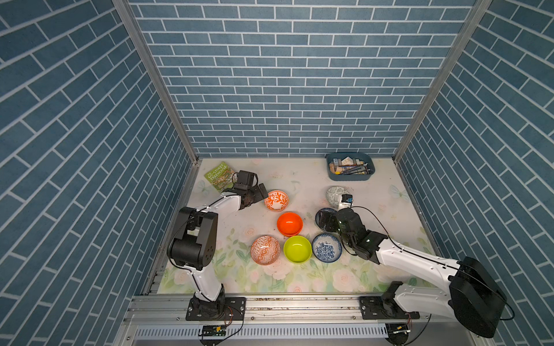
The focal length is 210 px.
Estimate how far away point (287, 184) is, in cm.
111.1
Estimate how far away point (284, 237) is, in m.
0.927
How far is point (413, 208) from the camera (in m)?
1.036
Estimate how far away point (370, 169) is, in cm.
114.1
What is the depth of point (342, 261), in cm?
86.5
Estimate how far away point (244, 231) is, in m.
0.944
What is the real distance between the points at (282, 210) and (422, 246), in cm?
61.4
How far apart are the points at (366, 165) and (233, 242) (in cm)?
79.2
